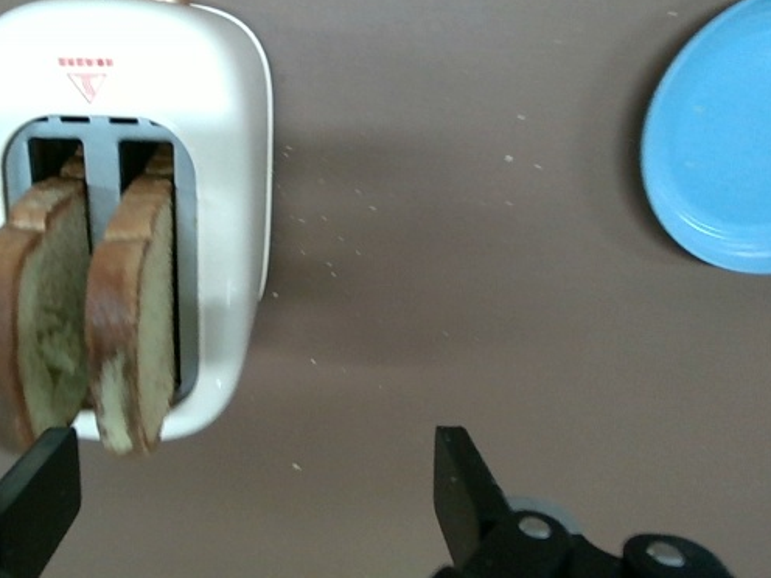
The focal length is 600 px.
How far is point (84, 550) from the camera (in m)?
0.533
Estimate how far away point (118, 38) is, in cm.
25.5
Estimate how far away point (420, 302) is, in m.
0.462
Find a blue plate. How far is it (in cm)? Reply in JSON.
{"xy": [726, 134], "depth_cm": 41.7}
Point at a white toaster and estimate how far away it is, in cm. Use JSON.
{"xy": [112, 128], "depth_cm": 27.0}
